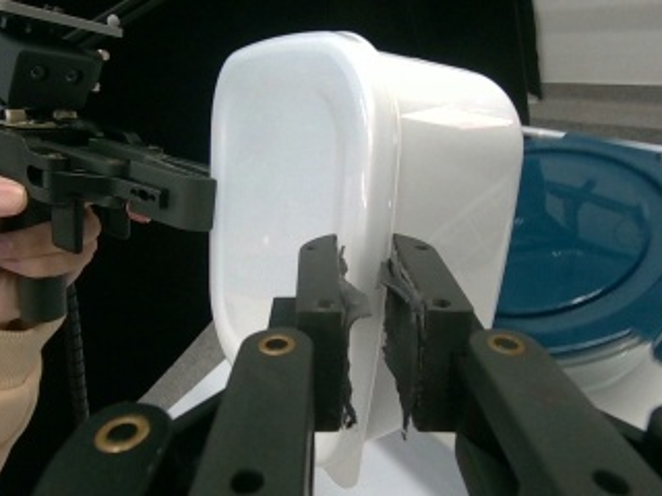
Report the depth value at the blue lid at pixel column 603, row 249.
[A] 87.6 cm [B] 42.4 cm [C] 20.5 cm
C
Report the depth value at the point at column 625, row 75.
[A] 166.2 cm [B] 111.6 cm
A
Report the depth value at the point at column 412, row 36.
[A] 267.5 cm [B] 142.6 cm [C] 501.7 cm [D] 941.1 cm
B
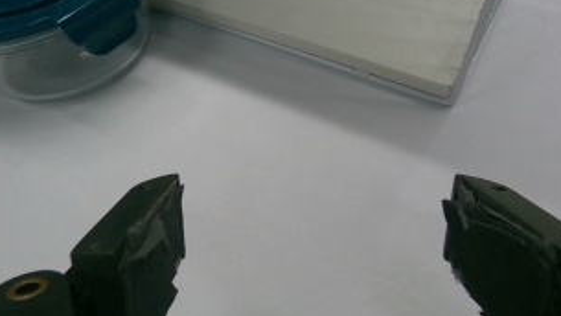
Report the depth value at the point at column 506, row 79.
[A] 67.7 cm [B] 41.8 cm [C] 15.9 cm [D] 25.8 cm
D
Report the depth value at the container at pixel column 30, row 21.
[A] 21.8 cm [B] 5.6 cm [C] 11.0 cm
A
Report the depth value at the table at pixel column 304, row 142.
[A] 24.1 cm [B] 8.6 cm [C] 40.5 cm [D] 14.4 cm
A
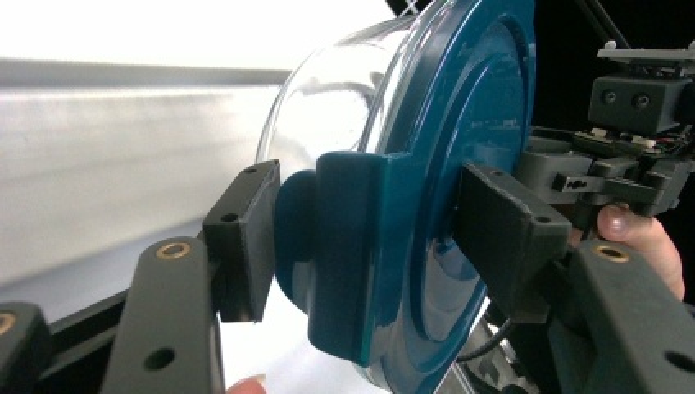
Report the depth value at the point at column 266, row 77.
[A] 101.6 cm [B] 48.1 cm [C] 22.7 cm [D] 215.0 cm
B
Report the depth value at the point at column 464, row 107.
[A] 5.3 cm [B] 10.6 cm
B
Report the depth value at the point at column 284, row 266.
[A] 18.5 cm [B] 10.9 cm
B
